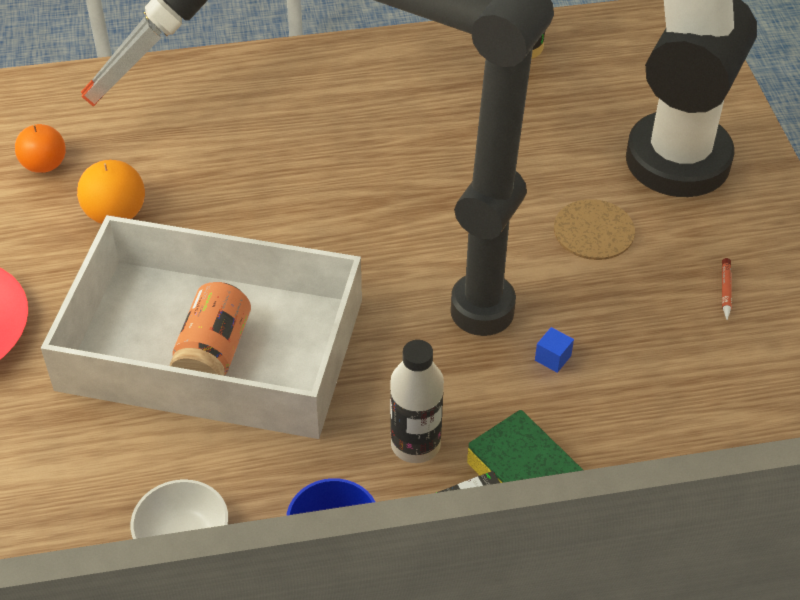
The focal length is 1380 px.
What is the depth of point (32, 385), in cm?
151.3
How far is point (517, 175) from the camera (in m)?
1.44
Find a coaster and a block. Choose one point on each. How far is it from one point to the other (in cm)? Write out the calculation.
Coaster: at (594, 229), depth ≈ 166.6 cm
Block: at (554, 349), depth ≈ 151.1 cm
Offset in the image plane ≈ 15.5 cm
Depth offset = 166.6 - 151.1 = 15.5 cm
Distance = √(offset in the image plane² + depth offset²) = √(15.5² + 15.5²) = 21.9 cm
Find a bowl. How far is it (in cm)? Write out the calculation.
Pixel: (178, 509)
Opposite edges: (133, 512), (222, 499)
Size in the image = √((222 - 133)² + (512 - 499)²) = 90 px
Actual size ≈ 8.9 cm
Depth = focal length × actual size / size in the image = 1380 × 8.9 / 90 = 136.5 cm
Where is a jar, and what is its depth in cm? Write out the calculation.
Pixel: (212, 329)
Opposite edges: (186, 320), (239, 340)
Size in the image = √((239 - 186)² + (340 - 320)²) = 57 px
Actual size ≈ 6.2 cm
Depth = focal length × actual size / size in the image = 1380 × 6.2 / 57 = 150.1 cm
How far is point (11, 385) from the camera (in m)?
1.51
